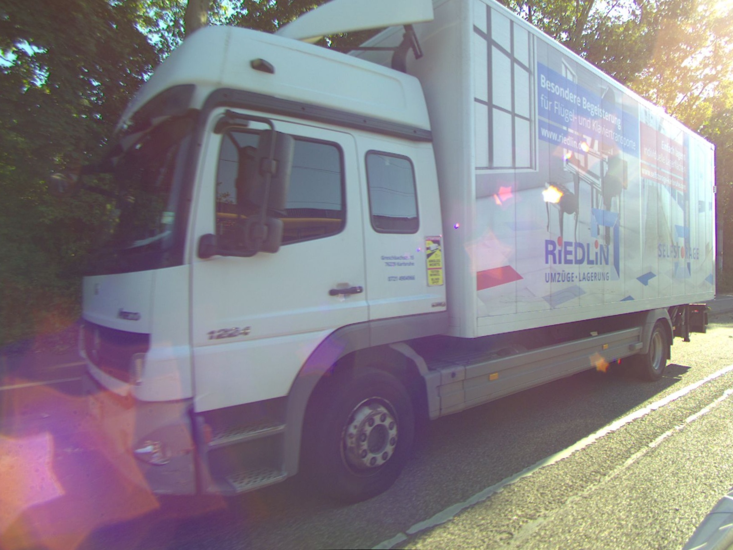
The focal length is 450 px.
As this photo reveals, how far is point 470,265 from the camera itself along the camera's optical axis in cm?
360

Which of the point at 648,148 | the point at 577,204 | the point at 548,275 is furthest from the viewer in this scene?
the point at 648,148

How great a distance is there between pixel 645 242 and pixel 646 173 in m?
0.88

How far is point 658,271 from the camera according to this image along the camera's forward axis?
6.16 meters

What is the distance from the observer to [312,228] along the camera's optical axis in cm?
281

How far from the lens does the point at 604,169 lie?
504cm

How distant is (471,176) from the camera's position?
3590 mm

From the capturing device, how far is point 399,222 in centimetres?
328

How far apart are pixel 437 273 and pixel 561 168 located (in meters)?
1.95

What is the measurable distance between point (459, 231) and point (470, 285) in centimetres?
43

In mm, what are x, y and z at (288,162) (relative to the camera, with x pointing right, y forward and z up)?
(-430, 2506, 596)

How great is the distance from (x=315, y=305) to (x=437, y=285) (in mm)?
1122

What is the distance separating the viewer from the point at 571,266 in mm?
4560

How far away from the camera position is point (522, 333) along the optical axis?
17.9 feet

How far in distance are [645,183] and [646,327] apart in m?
1.85

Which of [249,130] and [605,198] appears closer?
[249,130]

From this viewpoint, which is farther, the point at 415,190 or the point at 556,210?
the point at 556,210

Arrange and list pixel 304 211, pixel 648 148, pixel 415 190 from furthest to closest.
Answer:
pixel 648 148
pixel 415 190
pixel 304 211

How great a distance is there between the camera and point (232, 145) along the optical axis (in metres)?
2.53

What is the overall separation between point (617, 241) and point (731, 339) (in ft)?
24.7

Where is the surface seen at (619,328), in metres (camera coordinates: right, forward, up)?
(3.13, 5.59, -0.64)

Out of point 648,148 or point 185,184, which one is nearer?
point 185,184

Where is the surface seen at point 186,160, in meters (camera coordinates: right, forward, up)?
(-0.96, 2.44, 0.59)
